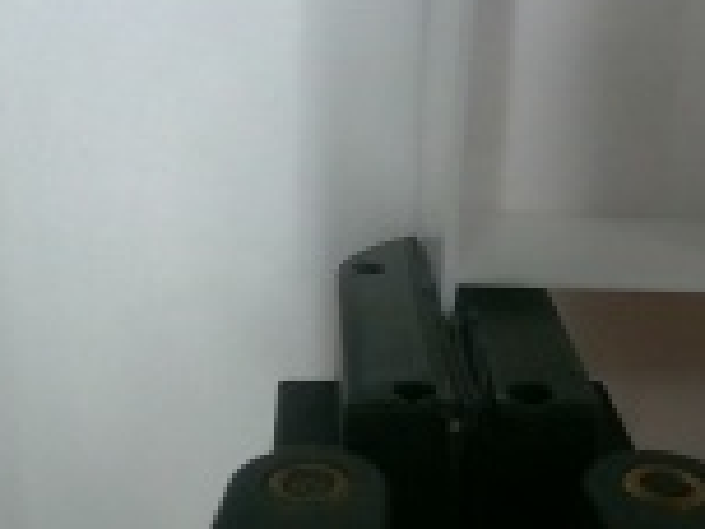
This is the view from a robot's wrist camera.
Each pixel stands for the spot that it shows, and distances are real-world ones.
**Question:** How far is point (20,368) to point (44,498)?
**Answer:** 1.0 inches

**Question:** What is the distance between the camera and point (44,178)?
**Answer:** 6.9 inches

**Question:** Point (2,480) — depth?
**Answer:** 7.3 inches

